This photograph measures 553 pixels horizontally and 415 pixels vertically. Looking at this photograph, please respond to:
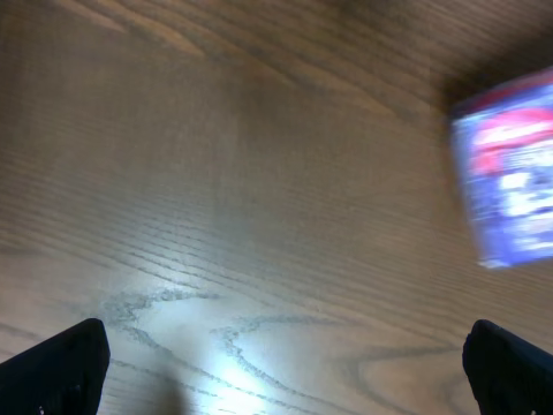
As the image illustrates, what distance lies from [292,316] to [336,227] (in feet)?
0.28

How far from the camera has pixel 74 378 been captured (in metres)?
0.08

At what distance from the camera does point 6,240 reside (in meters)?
0.29

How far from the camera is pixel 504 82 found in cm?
32.0

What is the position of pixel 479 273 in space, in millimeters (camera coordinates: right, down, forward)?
(186, 61, 336)

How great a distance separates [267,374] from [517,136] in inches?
10.77

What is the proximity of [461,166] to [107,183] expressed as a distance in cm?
29.6

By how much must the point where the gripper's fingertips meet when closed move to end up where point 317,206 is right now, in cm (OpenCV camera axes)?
(3.3, -3.4, 22.0)

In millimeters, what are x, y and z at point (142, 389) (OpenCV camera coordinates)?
(-113, 153, 316)

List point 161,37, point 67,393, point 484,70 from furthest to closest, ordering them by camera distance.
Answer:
1. point 484,70
2. point 161,37
3. point 67,393

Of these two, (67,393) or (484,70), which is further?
(484,70)

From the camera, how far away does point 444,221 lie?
32.7 cm

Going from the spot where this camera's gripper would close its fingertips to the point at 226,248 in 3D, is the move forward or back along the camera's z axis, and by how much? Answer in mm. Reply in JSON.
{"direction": "forward", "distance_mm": 216}

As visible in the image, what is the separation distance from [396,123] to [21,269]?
0.33 metres

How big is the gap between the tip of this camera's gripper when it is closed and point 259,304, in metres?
0.23

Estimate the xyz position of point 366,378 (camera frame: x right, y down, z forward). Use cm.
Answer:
(8.2, 15.5, 33.6)

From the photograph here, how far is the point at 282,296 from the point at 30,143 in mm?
232

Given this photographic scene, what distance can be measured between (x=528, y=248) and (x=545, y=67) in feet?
0.55

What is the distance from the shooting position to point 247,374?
1.063 ft

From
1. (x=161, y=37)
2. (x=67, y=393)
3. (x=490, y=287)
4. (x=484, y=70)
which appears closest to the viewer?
(x=67, y=393)

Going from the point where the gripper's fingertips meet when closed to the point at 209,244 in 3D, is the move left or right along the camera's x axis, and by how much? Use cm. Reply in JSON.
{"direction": "left", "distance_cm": 5.7}

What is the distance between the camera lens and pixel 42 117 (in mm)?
287

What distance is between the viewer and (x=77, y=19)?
0.28m

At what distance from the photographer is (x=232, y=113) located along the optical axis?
30.0 cm

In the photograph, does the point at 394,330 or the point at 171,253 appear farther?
the point at 394,330

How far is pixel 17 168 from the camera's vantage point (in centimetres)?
28.9

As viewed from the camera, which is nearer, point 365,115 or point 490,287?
point 365,115
